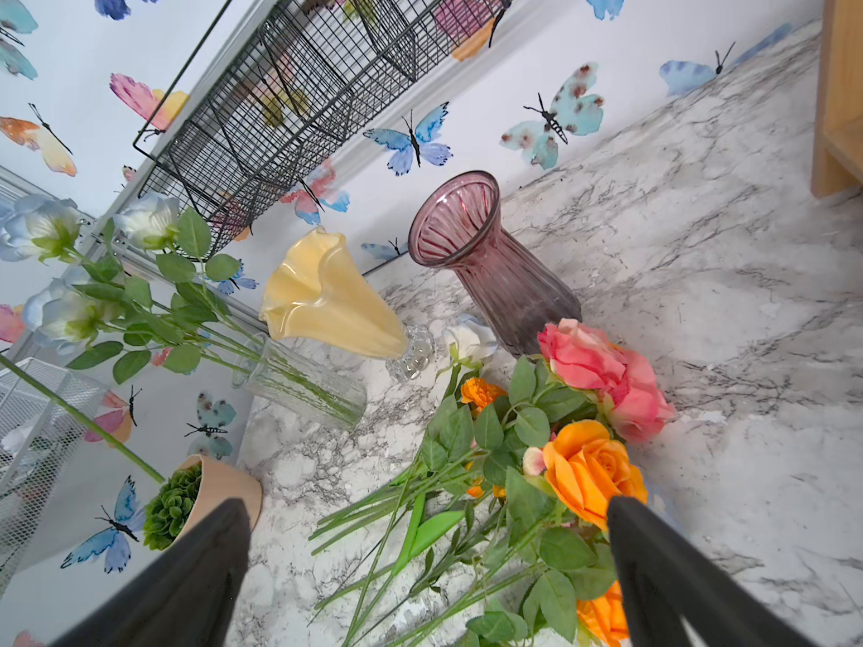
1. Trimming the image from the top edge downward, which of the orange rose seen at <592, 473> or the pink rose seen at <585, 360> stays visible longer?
The orange rose
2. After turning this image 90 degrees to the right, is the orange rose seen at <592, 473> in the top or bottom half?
Bottom
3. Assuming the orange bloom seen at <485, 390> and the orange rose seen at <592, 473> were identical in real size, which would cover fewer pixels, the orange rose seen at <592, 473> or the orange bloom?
The orange bloom
